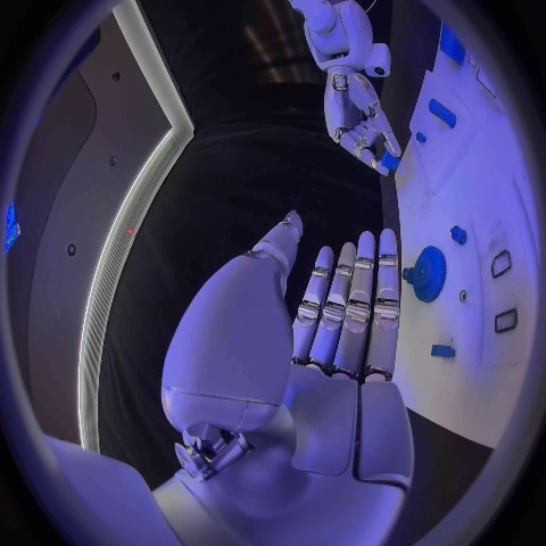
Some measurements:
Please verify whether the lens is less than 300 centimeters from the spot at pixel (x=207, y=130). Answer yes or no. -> Yes
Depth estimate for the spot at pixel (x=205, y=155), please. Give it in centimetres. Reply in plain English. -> From where the picture was taken, the spot at pixel (x=205, y=155) is about 108.9 centimeters away.
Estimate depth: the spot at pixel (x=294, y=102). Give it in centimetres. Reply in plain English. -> The depth of the spot at pixel (x=294, y=102) is 101.4 centimeters.
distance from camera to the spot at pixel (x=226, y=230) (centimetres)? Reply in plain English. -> In this image, the depth of the spot at pixel (x=226, y=230) is roughly 77.7 centimeters.
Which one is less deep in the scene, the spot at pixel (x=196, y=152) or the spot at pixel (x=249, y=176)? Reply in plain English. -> Between the spot at pixel (x=196, y=152) and the spot at pixel (x=249, y=176), the lens is nearest to the spot at pixel (x=249, y=176).
